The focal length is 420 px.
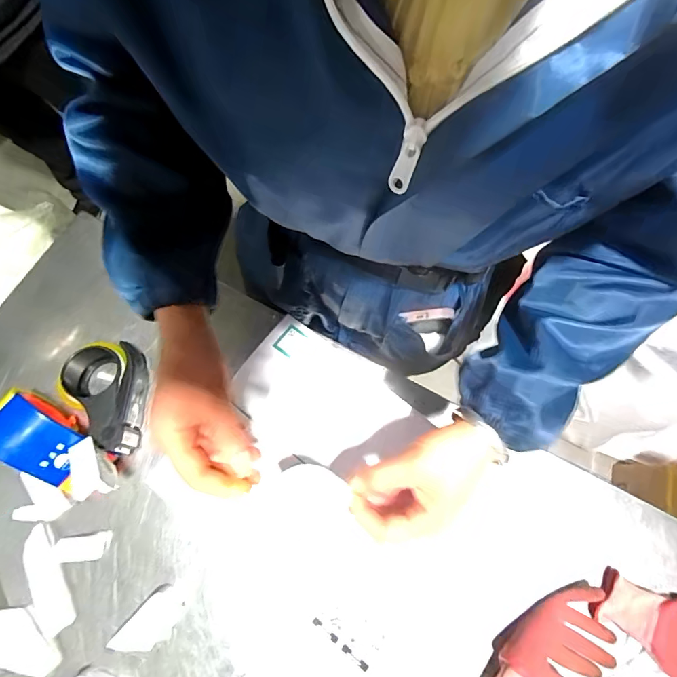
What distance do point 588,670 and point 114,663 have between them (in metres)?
0.581

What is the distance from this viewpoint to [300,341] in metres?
0.486

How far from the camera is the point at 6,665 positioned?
0.525 metres

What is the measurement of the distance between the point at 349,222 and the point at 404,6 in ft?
0.413

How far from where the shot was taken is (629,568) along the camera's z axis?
0.543 m

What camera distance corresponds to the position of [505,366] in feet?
0.972

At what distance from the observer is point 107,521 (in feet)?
1.890

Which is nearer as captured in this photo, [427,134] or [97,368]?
[427,134]

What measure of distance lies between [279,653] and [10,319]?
2.076ft

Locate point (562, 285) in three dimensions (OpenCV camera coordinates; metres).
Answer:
(0.176, -0.042, 0.328)

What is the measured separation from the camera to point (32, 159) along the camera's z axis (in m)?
1.500

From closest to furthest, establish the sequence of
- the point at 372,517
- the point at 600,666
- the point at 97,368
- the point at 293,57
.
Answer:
1. the point at 293,57
2. the point at 372,517
3. the point at 600,666
4. the point at 97,368

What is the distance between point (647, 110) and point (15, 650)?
81.9 cm

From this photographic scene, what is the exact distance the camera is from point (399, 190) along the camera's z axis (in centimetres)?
21.0

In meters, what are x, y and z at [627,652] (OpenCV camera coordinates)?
(0.352, 0.382, 0.507)

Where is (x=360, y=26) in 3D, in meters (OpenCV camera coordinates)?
(0.008, -0.119, 0.159)

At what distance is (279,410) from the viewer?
0.462 meters

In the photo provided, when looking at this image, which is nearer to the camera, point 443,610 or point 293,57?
point 293,57

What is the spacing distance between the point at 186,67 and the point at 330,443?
1.141ft

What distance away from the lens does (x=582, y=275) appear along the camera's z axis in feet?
1.055

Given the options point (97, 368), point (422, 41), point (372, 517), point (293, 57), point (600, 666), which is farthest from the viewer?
point (97, 368)

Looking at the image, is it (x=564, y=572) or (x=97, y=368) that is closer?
(x=564, y=572)

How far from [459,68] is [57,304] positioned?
713mm
